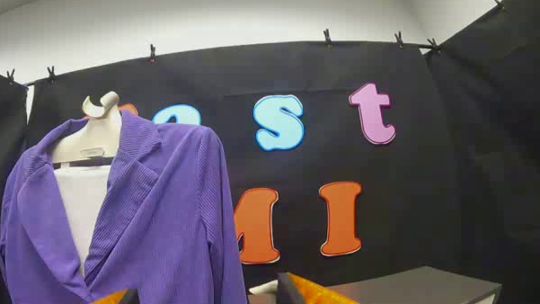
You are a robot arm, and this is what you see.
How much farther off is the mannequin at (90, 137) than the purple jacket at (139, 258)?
It's 0.085 m deeper.
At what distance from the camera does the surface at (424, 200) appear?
The camera is 1.142 m from the surface at (424, 200).
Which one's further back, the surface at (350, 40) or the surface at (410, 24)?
The surface at (410, 24) is deeper.
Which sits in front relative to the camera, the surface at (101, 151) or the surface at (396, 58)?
The closer one is the surface at (101, 151).
